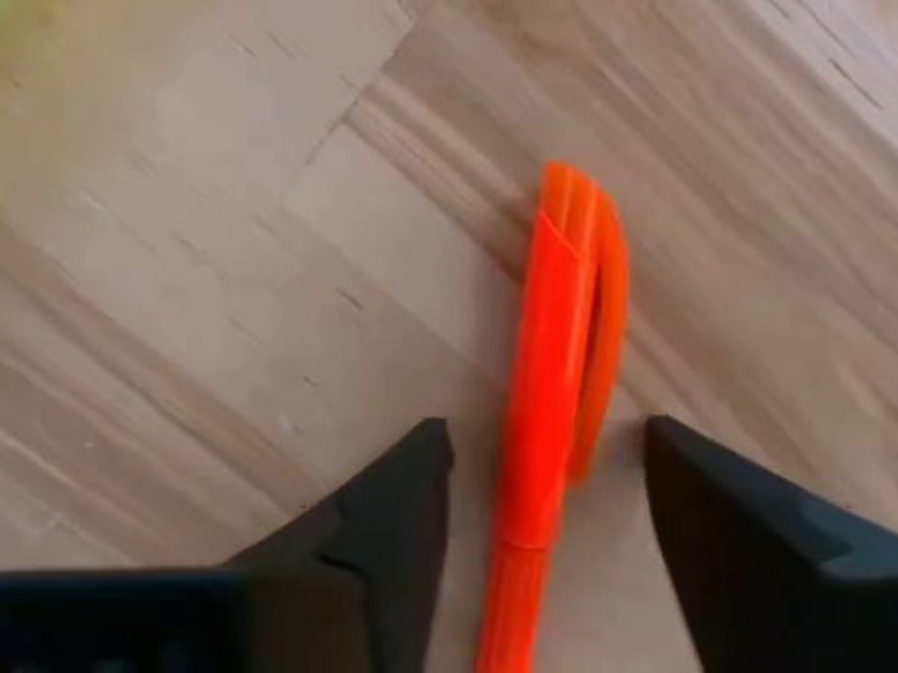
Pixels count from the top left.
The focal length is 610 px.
(1) How long is a straight line from the fingertips to the orange pen at (547, 400)? Roughly is fine.
Solution: Approximately 2 cm.
